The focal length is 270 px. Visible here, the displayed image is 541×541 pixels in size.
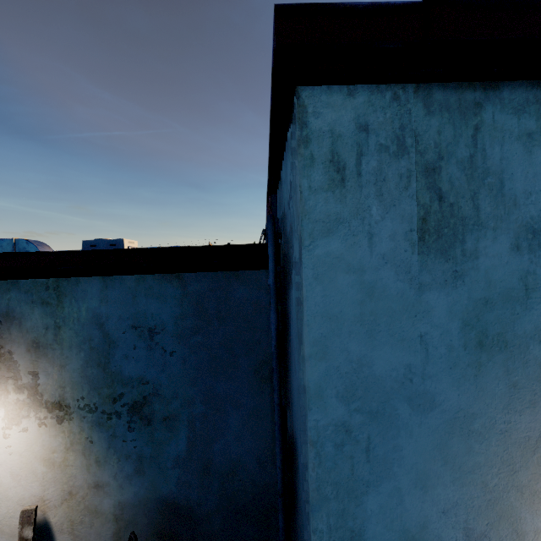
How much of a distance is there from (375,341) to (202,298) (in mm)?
1948

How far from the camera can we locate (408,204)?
1.16m

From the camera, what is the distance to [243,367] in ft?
9.10

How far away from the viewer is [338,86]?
1.14 metres

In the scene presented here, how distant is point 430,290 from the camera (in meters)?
1.17

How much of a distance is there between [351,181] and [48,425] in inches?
142

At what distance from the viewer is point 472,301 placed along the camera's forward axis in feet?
3.87

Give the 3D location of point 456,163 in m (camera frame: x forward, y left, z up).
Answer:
(1.16, -0.80, 0.46)

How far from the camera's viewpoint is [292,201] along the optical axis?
1.42 m

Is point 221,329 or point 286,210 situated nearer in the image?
point 286,210

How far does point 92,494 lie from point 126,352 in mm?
1507

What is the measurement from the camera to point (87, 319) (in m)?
2.73

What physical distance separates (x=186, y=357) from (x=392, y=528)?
2112mm

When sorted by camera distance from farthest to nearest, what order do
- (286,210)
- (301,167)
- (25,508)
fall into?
(25,508) → (286,210) → (301,167)

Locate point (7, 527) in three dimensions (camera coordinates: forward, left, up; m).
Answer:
(2.76, 2.69, -2.62)

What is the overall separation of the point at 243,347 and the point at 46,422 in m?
2.13

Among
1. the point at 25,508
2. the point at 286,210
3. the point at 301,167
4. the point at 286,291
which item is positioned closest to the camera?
the point at 301,167

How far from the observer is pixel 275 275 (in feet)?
6.56

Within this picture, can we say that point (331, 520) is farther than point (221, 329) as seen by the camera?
No

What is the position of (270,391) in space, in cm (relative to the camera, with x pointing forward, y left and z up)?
(279, 0, -125)

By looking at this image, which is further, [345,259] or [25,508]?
[25,508]

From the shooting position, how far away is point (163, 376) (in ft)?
9.05

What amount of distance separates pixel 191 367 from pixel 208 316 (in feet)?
1.80
